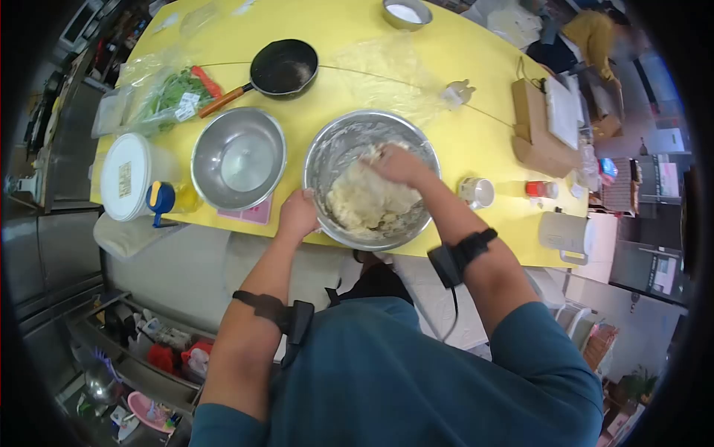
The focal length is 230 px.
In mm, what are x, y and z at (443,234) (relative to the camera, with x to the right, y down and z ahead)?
(154, 19, 362)

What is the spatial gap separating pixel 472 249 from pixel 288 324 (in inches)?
11.49

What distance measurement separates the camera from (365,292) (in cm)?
123.6

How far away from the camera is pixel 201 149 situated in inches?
16.61

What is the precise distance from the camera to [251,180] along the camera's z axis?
0.533 m

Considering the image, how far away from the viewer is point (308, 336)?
0.300 meters

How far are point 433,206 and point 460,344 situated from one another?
584 mm

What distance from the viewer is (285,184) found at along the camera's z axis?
0.553m

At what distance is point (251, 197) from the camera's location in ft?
1.591

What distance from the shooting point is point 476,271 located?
292 mm

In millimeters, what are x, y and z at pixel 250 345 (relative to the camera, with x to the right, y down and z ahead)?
(-134, 162, 251)

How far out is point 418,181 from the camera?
1.243 feet

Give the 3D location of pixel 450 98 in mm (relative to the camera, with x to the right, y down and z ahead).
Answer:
(303, -385, 582)

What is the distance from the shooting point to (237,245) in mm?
664

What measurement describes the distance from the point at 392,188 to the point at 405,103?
0.893 feet

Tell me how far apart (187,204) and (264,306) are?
41.8 centimetres

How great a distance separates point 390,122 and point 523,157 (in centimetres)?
53.0
